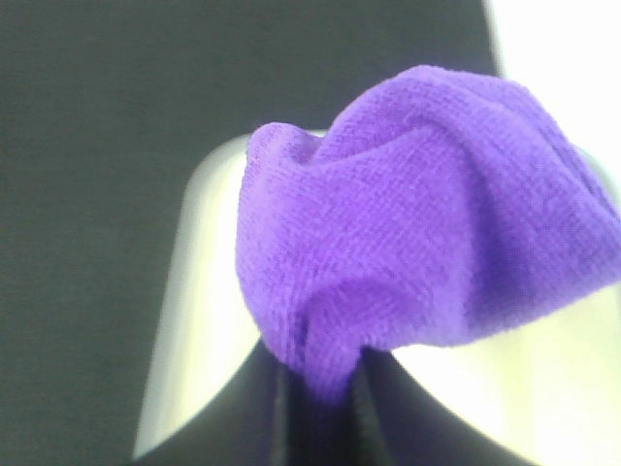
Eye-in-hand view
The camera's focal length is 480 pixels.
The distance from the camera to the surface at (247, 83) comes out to 58.2 cm.
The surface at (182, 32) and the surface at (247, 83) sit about 11.8 cm from each other.
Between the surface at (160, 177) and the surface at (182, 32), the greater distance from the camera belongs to the surface at (182, 32).
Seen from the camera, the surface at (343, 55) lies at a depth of 59.5 cm.
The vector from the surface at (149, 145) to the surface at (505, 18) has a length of 45.7 cm.
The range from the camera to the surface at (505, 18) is 60.9 cm.
